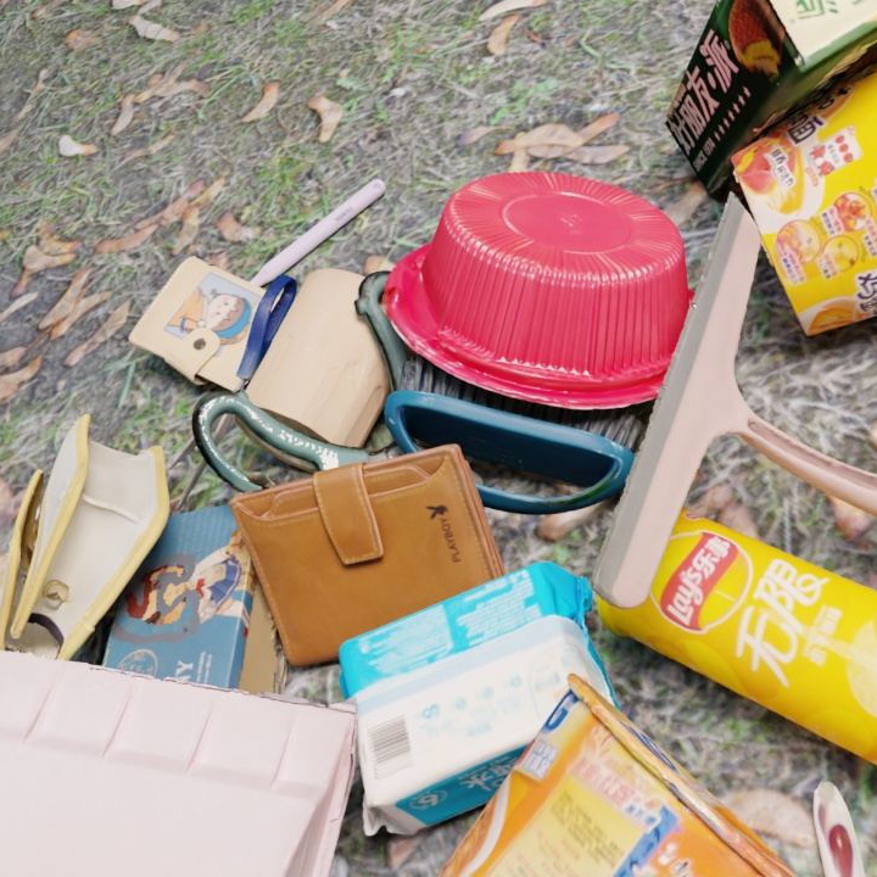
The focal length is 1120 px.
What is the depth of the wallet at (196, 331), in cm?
79.3
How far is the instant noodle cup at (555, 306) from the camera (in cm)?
63.4
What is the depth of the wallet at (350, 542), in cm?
59.2
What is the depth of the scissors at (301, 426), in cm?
64.6
